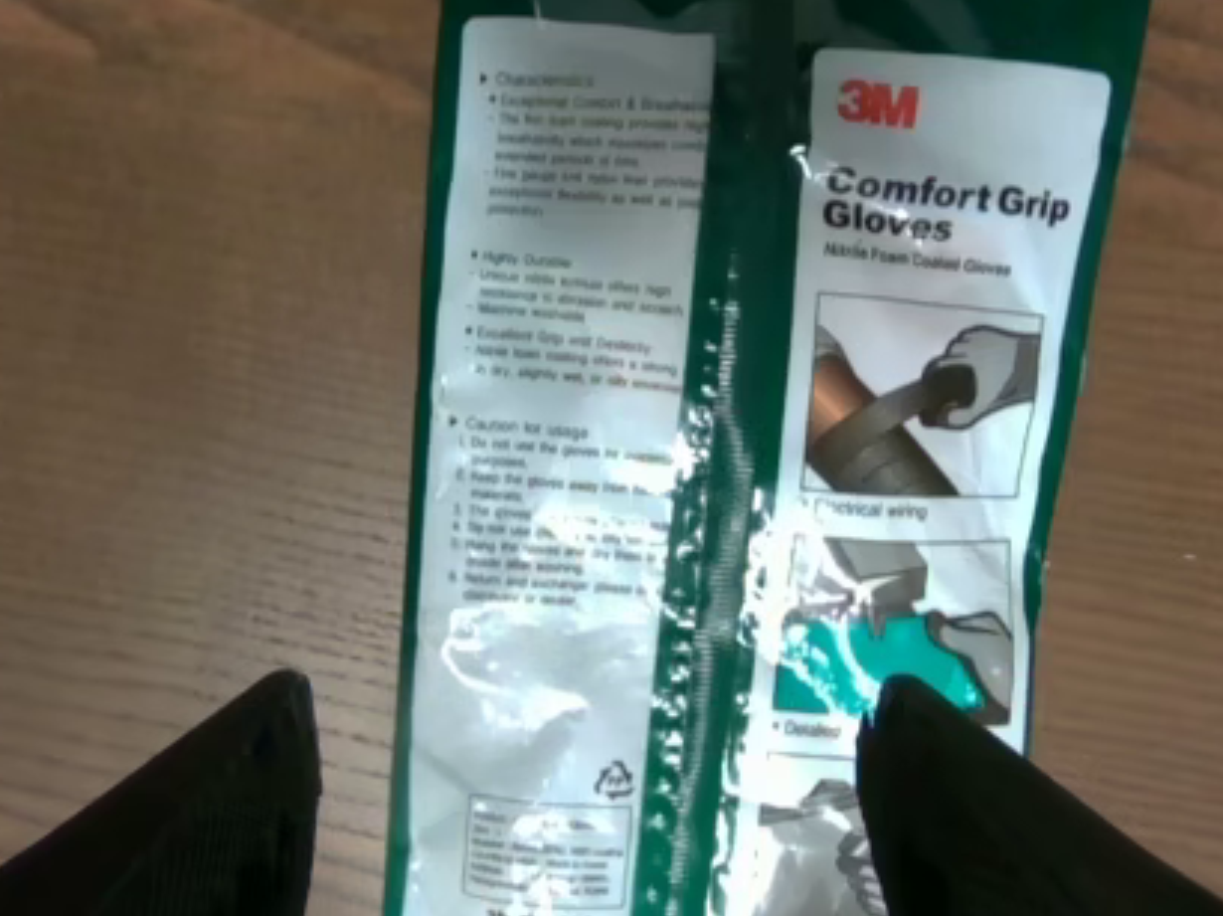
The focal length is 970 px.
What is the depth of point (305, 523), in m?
0.208
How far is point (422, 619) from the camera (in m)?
0.202
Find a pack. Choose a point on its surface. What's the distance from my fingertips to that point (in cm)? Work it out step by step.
Where the fingertips would meet: pixel (573, 729), depth ≈ 9.5 cm
Pack: pixel (791, 46), depth ≈ 18.4 cm
Ahead = object depth − fingertip depth = 18.4 − 9.5 = 8.9 cm
Right of the fingertips ≈ 4.1 cm
Down from the fingertips ≈ -9.8 cm
Straight-line distance = √(ahead² + right² + down²) = √(8.9² + 4.1² + (-9.8)²) = 13.9 cm
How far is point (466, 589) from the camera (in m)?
0.200
